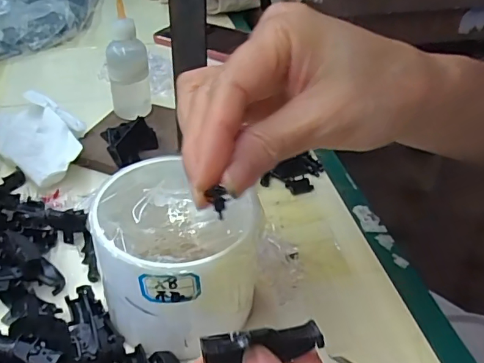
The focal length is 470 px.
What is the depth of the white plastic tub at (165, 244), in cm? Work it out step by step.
Edge pixels: (178, 156), (179, 358)
True size: about 11.0 cm
Apparent size = sqrt((179 - 178)^2 + (358 - 156)^2) = 202 px
Distance = focal length * true size / apparent size = 470 * 11.0 / 202 = 25.6 cm
